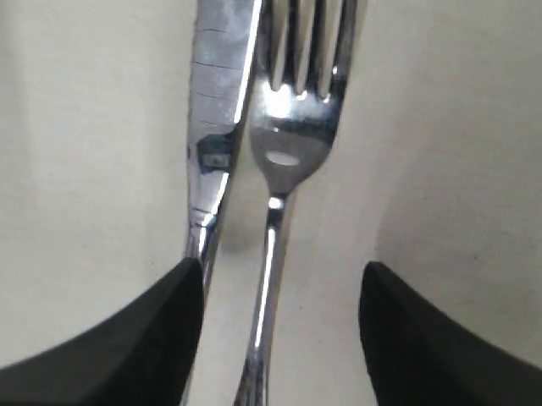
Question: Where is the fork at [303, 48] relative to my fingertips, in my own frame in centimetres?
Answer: Right 0.8cm / up 6.9cm / forward 1.7cm

